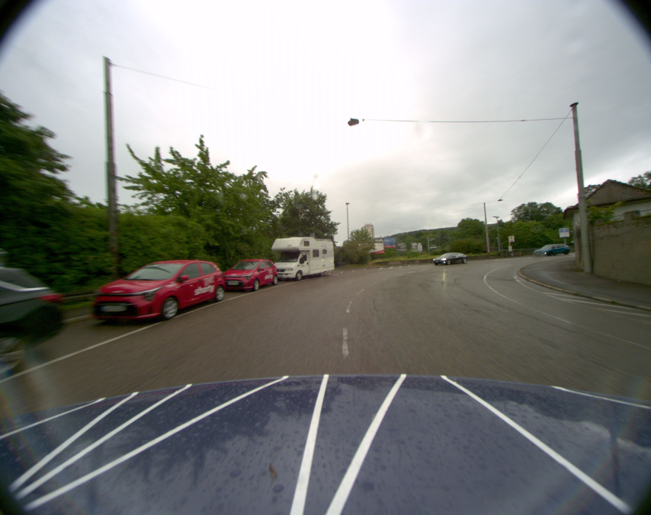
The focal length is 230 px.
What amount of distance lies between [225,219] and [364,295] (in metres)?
9.45

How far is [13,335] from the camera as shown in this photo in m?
2.97

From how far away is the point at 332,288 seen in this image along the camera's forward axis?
526 inches

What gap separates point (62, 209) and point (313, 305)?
9.06 metres

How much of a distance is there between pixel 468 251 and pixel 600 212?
23.7 metres

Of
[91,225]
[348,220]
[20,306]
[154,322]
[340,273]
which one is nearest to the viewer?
[20,306]

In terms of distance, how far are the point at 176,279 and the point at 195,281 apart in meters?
0.93

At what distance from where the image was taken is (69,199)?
746 centimetres

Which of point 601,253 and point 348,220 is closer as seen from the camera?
point 601,253

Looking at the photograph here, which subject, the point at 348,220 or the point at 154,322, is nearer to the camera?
the point at 154,322

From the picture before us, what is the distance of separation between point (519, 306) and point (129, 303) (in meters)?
11.8

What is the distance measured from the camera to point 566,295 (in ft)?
32.9

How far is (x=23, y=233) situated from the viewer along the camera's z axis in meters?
6.37

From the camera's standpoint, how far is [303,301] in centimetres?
873

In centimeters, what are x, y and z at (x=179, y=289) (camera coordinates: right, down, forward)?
(-395, 77, 611)

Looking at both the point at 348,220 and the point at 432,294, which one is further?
the point at 348,220

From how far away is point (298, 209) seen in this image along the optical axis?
86.6 ft

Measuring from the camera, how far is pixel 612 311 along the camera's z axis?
7549 mm

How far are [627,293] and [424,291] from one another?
314 inches

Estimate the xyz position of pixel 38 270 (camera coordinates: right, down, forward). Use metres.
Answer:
(-8.74, 0.33, 6.92)

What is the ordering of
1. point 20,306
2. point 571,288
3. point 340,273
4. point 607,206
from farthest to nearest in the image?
point 340,273 > point 607,206 > point 571,288 > point 20,306

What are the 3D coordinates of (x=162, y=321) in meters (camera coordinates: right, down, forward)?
(-3.92, 1.46, 5.44)

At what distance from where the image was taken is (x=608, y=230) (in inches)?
474
